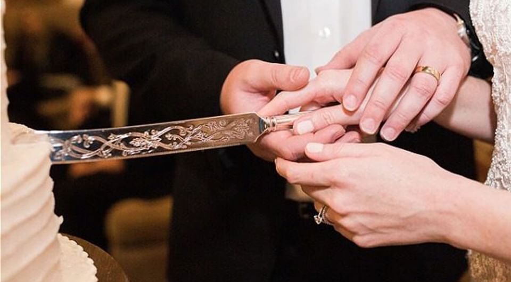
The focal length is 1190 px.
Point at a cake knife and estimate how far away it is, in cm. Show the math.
Location: (156, 137)
Edge pixels: (14, 142), (305, 112)
Size in pixels = √((305 - 14)² + (142 - 112)²) = 293 px
Physical size ≈ 25.0 cm
Depth = focal length × physical size / size in pixels = 1190 × 25.0 / 293 = 101.5 cm
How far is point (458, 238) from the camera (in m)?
1.005
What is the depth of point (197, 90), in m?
1.265
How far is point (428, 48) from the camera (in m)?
1.127
